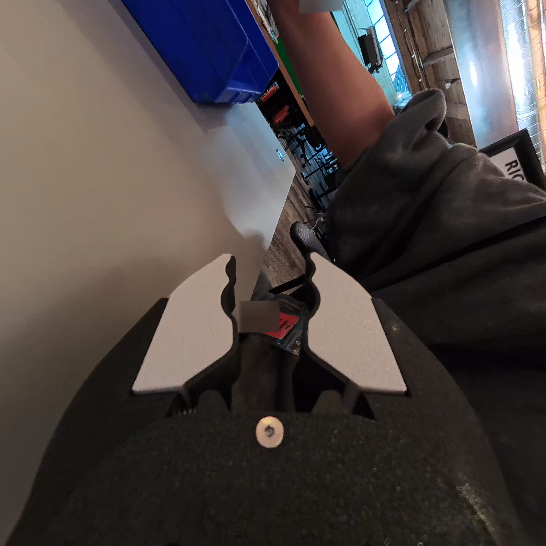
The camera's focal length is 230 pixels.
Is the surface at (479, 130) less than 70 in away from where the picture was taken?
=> no
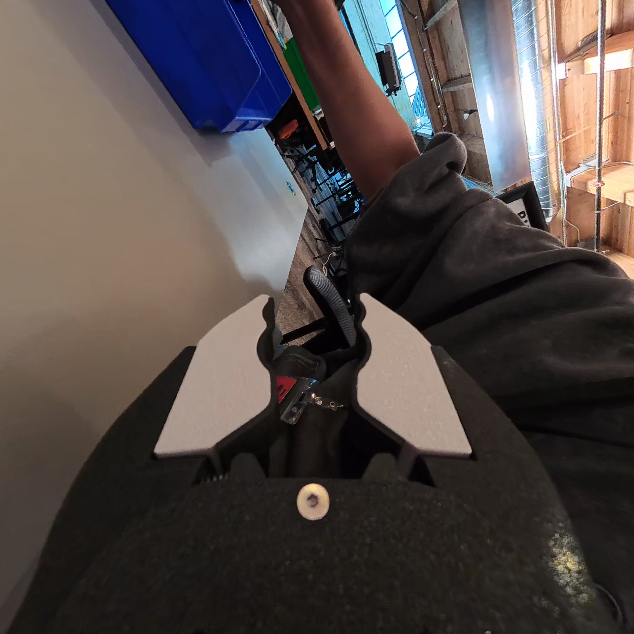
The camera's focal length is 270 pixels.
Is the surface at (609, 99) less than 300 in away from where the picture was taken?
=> yes
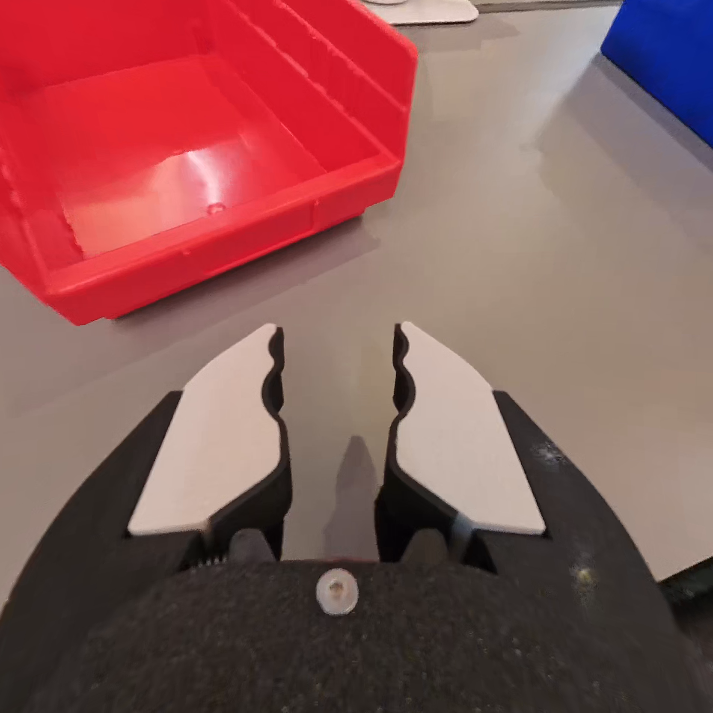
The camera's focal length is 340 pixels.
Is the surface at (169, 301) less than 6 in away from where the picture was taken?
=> no
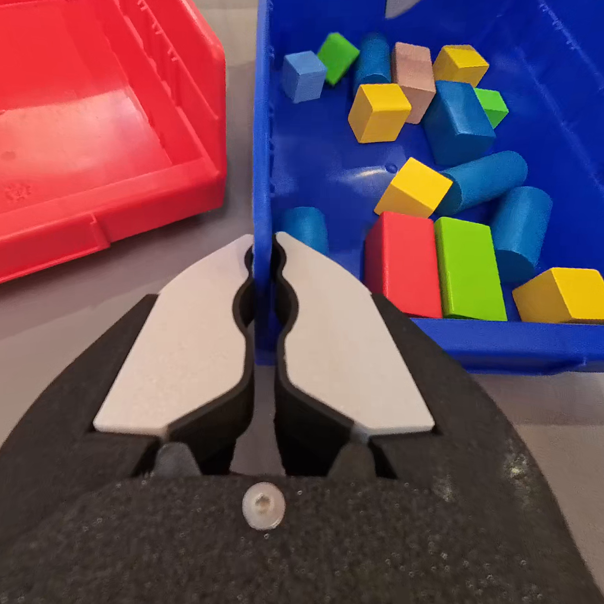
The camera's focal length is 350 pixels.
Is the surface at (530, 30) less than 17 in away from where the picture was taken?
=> yes
